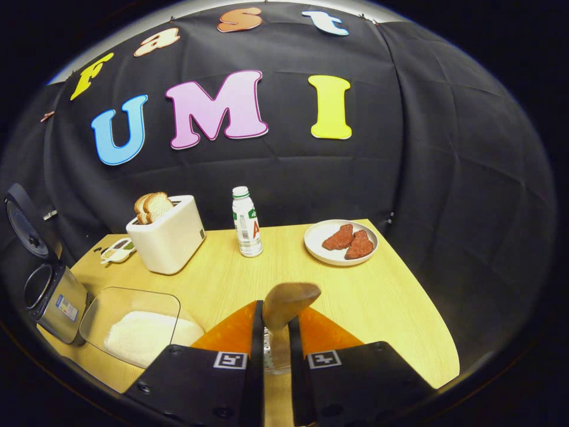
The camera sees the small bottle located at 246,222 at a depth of forty-six centimetres.
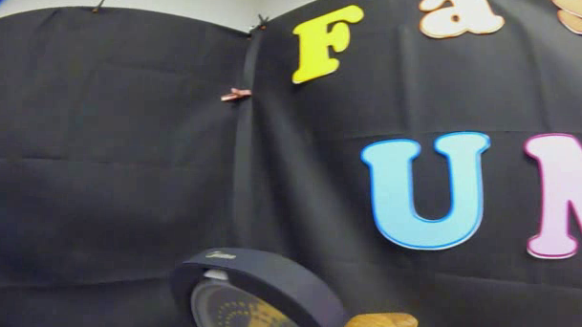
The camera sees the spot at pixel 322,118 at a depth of ninety-six centimetres.
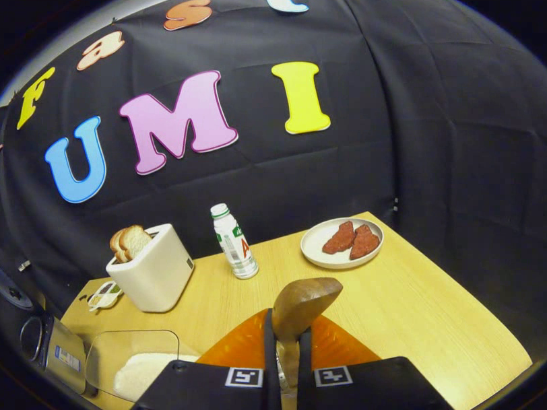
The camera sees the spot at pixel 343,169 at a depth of seventy-six centimetres.
